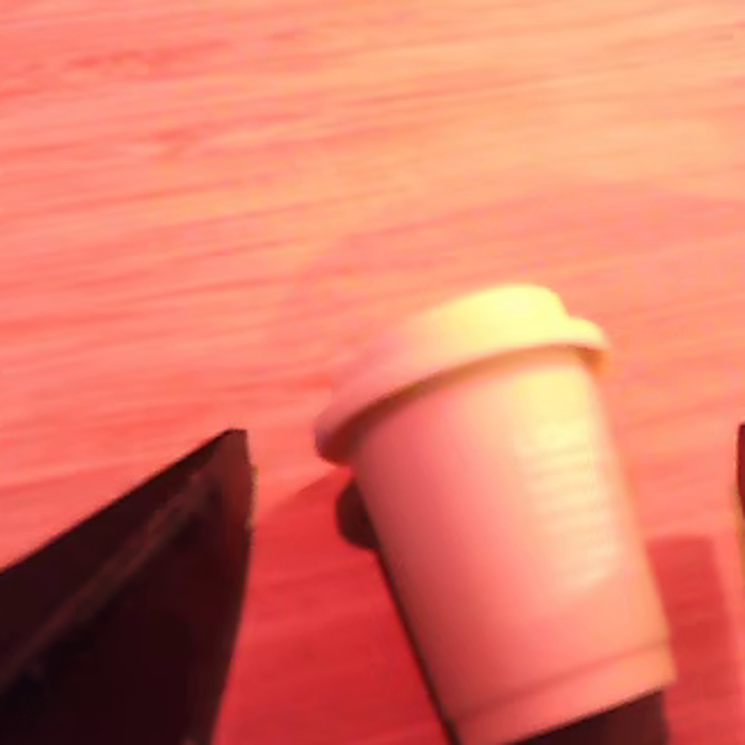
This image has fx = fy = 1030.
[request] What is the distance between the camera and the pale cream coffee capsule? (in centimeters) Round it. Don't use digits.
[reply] eleven centimetres
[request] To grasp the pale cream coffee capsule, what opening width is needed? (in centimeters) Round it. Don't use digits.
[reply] three centimetres
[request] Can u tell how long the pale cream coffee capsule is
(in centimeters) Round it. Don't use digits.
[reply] four centimetres
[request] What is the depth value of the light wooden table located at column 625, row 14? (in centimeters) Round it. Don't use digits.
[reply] twenty centimetres
